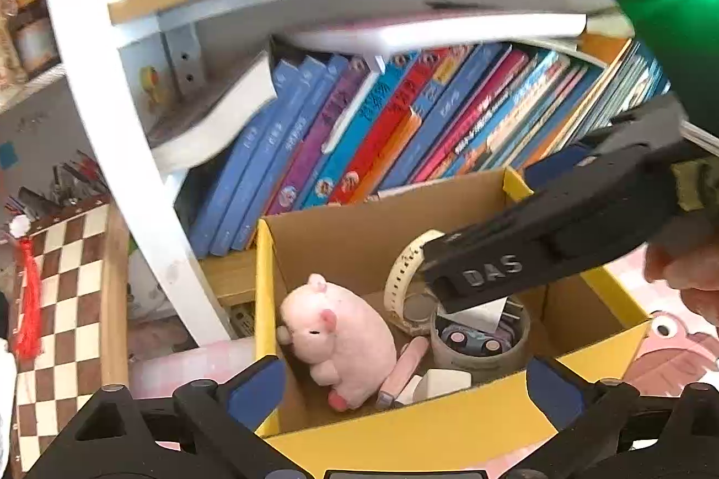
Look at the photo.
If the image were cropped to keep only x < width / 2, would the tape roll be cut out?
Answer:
Yes
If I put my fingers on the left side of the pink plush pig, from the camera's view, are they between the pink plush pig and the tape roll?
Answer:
No
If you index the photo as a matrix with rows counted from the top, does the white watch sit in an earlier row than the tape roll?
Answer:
Yes
